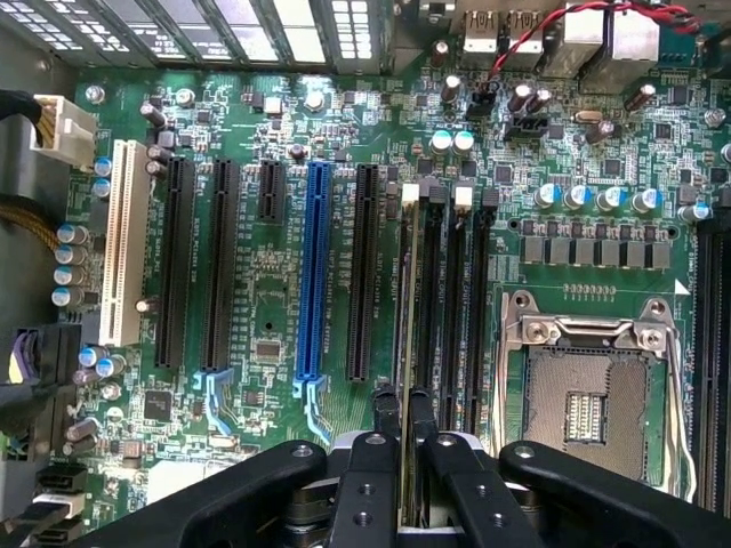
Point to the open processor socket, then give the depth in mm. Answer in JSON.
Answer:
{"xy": [588, 388], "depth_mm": 185}

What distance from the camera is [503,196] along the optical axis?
19.1 centimetres

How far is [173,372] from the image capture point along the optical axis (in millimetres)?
196

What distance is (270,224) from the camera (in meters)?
0.20

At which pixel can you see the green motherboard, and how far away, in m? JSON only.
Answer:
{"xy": [274, 320], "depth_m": 0.195}

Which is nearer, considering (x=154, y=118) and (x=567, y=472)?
(x=567, y=472)

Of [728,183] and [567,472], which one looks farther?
[728,183]

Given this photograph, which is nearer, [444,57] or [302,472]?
[302,472]

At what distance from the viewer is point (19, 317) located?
0.18 meters

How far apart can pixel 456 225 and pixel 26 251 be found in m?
0.18

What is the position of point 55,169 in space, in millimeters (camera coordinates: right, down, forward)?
(-137, -49, 197)

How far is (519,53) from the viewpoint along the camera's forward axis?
0.18 metres

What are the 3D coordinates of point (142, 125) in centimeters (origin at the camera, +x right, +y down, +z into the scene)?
(-10.0, -6.9, 20.0)

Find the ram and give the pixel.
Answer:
(407, 308)

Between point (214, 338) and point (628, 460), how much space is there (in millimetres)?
178

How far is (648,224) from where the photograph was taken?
188 mm

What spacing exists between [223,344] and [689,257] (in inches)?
7.84

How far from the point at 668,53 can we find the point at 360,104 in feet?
0.42

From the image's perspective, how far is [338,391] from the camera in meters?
0.19

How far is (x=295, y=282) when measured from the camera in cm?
19.5
